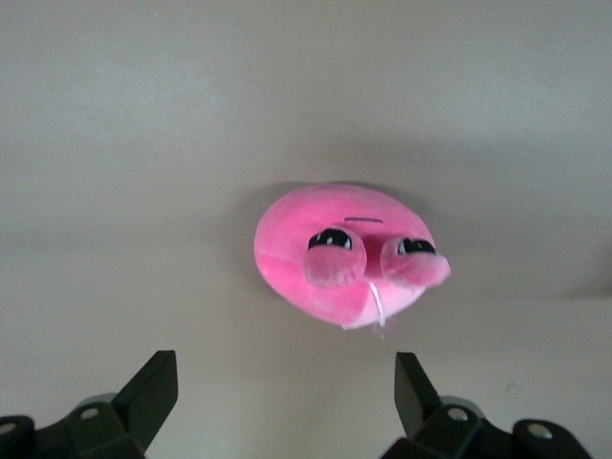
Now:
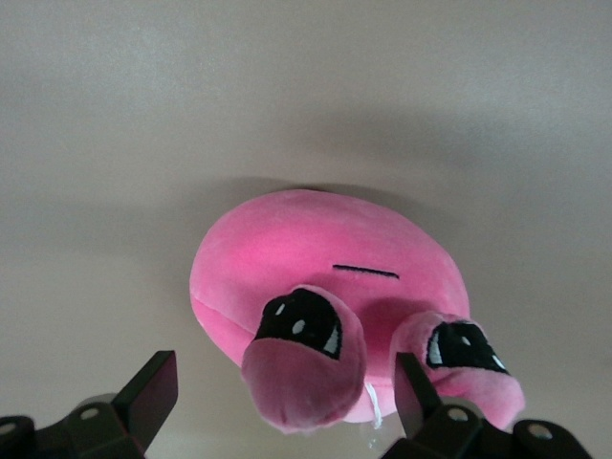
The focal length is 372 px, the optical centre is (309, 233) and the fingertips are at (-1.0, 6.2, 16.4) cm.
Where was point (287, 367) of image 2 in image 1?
[326, 256]
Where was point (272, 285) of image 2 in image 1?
[310, 233]
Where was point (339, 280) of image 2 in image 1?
[349, 225]
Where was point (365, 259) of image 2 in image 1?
[362, 214]
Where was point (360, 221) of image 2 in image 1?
[358, 195]
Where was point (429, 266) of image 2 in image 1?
[401, 217]
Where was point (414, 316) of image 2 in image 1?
[392, 241]
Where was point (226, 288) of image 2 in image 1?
[281, 241]
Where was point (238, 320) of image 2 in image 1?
[292, 258]
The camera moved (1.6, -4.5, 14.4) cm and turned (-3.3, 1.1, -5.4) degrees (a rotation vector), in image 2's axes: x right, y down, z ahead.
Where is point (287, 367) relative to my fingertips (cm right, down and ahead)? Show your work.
Same point in image 1: (326, 256)
Lens distortion: small
With the camera's turn undone = (326, 256) rotated by (3.3, -1.1, 5.4) degrees = (318, 236)
Shift in y = 236 - 367 = -131 px
Pixels from centre = 236 - 233 = 3 px
Depth = (focal length · move down - pixels from centre · move ahead) / shift = (372 · (-4.5) - 3 · 14.4) / (-131) = (-1674 - 43.2) / (-131) = -1717.2 / (-131) = 13.1 cm
Right of the camera = (x - centre x) · depth / focal length = (287 - 309) · 13.1 / 372 = -0.8 cm
Down from the camera = (y - centre y) · depth / focal length = (367 - 233) · 13.1 / 372 = 4.7 cm
From the fingertips = (right, down, depth) - fingertips = (-0.8, 4.7, 13.1) - (-1.0, 6.2, 16.4) = (0.2, -1.5, -3.3) cm
Between the fingers? maybe
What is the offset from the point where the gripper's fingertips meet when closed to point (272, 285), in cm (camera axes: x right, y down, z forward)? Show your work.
Same point in image 1: (310, 233)
Lens distortion: small
With the camera's turn undone = (310, 233) rotated by (3.3, -1.1, 5.4) degrees = (304, 211)
Shift in y = 211 - 285 = -74 px
Pixels from centre = 211 - 233 = -22 px
Depth = (focal length · move down - pixels from centre · move ahead) / shift = (372 · (-4.5) - (-22) · 14.4) / (-74) = (-1674 - (-316.8)) / (-74) = -1357.2 / (-74) = 18.3 cm
Right of the camera = (x - centre x) · depth / focal length = (272 - 309) · 18.3 / 372 = -1.8 cm
Down from the camera = (y - centre y) · depth / focal length = (285 - 233) · 18.3 / 372 = 2.6 cm
From the fingertips = (right, down, depth) - fingertips = (-1.8, 2.6, 18.3) - (-1.0, 6.2, 16.4) = (-0.8, -3.6, 1.9) cm
Between the fingers? no
